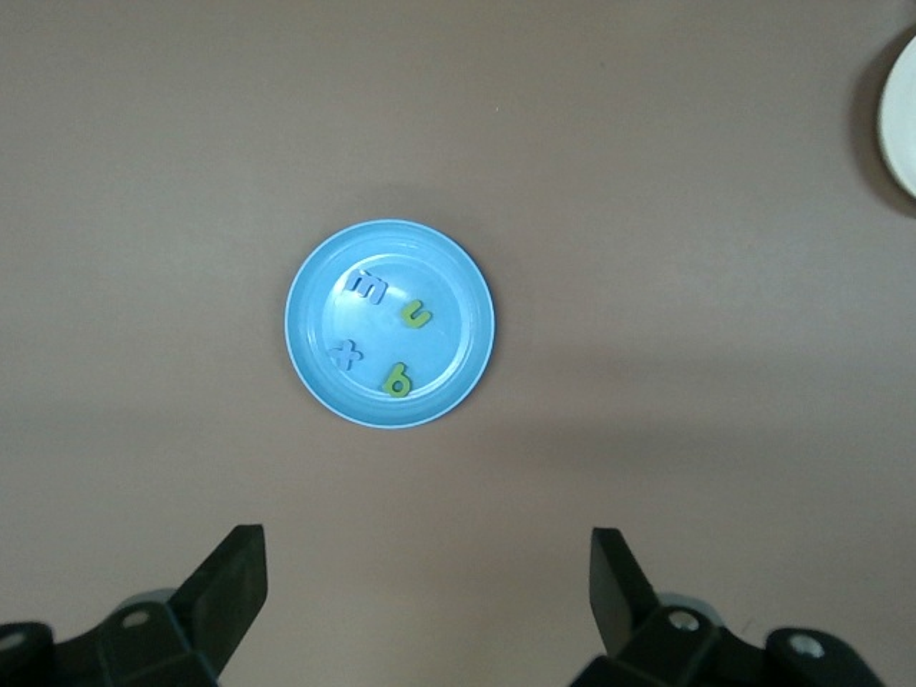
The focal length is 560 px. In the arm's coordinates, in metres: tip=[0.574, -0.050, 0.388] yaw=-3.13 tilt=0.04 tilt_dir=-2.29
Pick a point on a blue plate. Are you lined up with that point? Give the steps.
Blue plate: at (445, 365)
Going straight down, the gripper lands at: (442, 390)
Gap right in the picture ≈ 0.003 m
Gap up in the picture ≈ 0.025 m
Picture right, in the arm's axes = (cos(yaw), sin(yaw)) = (cos(-3.13), sin(-3.13)) = (-1.000, -0.012)
Picture up, in the arm's axes = (-sin(yaw), cos(yaw)) = (0.012, -1.000)
Move = gap right × picture right + gap up × picture up = 0.003 × (-1.000, -0.012) + 0.025 × (0.012, -1.000) = (-0.003, -0.025) m
Target = tip + move = (0.574, -0.050) + (-0.003, -0.025) = (0.571, -0.075) m
Length of the move = √((-0.003)² + (-0.025)²) = 0.025 m
Lined up (within 0.02 m)? 0.025 ≥ 0.02, so no
